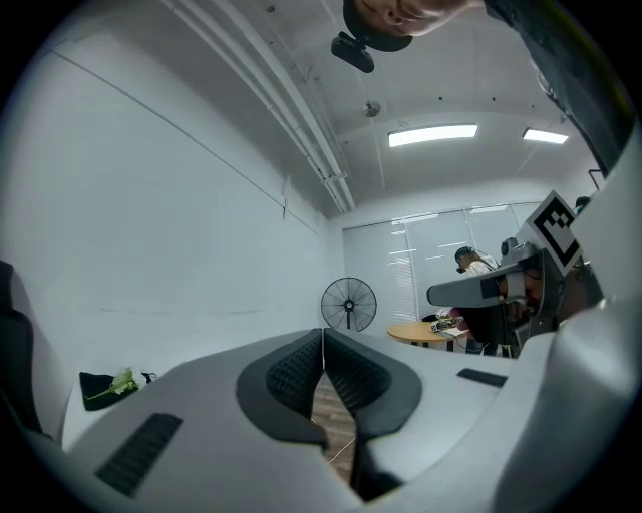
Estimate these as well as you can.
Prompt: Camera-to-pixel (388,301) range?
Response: 7.1 ft.

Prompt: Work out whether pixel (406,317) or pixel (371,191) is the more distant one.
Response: Pixel (371,191).

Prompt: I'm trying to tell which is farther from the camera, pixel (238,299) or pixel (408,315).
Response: Pixel (408,315).

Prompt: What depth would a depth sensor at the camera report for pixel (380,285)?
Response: 7.5 ft.

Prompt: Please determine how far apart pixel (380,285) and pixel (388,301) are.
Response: 0.9 ft.

